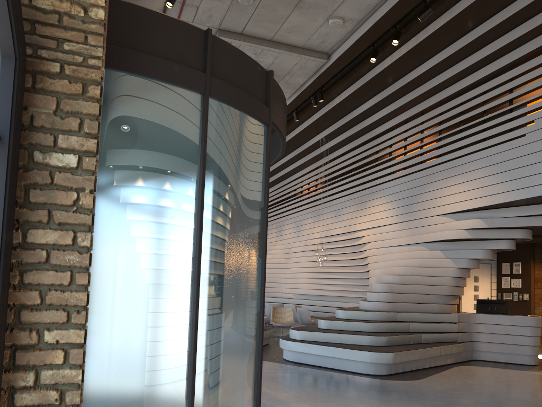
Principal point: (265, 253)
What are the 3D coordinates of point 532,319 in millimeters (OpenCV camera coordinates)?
(5021, 1225, 8771)

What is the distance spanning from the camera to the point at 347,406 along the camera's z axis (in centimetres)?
517

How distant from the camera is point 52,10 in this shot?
6.31 feet

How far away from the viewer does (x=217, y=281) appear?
9.06 ft

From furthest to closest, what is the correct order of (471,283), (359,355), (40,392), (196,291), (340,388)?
1. (471,283)
2. (359,355)
3. (340,388)
4. (196,291)
5. (40,392)

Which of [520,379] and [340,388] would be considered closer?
[340,388]

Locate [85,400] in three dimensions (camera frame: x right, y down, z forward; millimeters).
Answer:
(-893, 725, 2314)

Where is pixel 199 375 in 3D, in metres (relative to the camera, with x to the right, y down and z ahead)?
(-0.37, 0.69, 2.65)

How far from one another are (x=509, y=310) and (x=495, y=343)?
2.52m

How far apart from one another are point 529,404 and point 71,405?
18.0ft

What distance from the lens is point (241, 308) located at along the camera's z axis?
293cm

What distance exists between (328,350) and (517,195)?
13.3ft

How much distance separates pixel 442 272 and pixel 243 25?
6093mm

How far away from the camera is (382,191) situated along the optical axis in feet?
37.7

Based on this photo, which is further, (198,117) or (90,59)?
(198,117)

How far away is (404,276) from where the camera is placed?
30.7 ft

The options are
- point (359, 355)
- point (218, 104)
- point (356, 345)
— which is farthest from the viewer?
point (356, 345)

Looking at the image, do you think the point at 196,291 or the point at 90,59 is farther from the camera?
the point at 196,291

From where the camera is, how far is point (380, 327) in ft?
27.0

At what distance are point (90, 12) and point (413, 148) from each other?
9.59 metres

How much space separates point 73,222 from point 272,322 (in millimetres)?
9918

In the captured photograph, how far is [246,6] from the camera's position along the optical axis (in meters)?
8.15

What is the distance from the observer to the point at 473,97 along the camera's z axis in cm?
893
